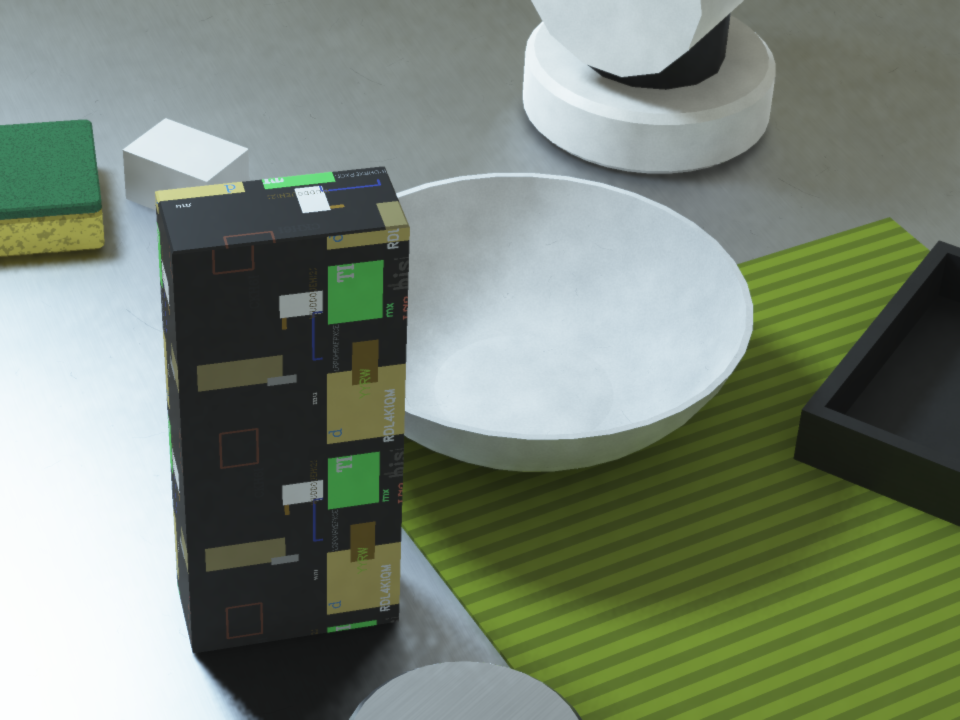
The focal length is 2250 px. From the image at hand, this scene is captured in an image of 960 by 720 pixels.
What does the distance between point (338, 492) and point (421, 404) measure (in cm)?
14.8

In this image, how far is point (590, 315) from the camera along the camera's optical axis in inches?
39.69

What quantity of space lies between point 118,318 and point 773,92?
1.259 feet

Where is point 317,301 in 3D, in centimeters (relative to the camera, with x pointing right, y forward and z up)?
(-5.5, 76.2, 2.0)

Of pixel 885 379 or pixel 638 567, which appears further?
pixel 885 379

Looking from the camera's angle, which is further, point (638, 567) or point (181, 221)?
point (638, 567)

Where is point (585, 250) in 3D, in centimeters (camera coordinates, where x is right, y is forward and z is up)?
(4.8, 101.5, 4.9)

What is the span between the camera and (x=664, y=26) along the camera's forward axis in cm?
107.0

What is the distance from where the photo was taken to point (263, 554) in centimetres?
82.7

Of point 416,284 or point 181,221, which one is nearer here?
point 181,221

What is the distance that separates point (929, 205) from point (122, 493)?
43.5 cm

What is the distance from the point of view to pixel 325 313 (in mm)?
766

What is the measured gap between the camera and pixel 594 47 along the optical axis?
1099mm

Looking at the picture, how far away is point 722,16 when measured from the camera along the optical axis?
3.583 feet

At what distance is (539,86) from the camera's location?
112.9 centimetres

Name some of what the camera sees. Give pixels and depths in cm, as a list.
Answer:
- box (285, 402): 78.6 cm
- block (179, 161): 106.3 cm

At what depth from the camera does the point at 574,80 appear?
1.123 meters

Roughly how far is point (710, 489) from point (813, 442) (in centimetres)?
4.8
